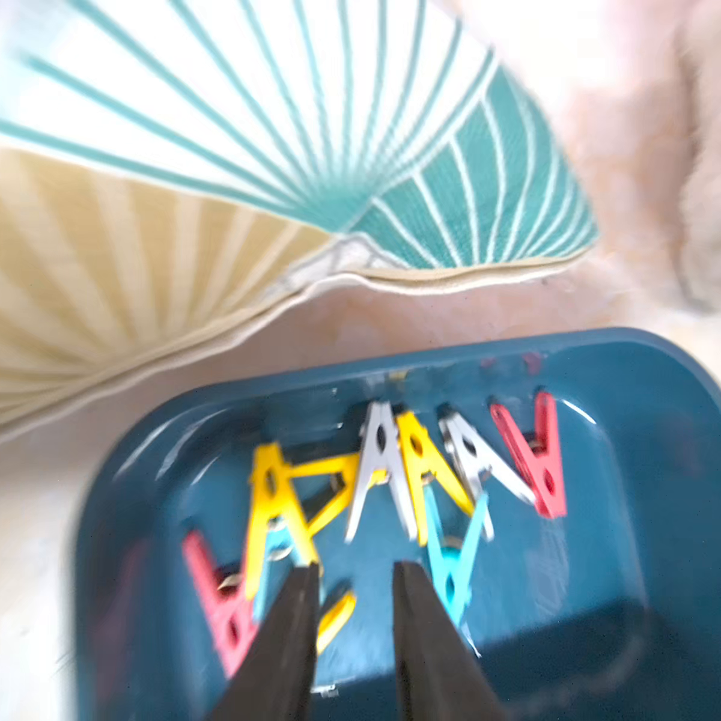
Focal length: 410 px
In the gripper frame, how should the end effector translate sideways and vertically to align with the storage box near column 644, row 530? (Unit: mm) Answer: Right: 150mm, down: 79mm.
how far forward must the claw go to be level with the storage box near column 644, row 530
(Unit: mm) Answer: 84mm.
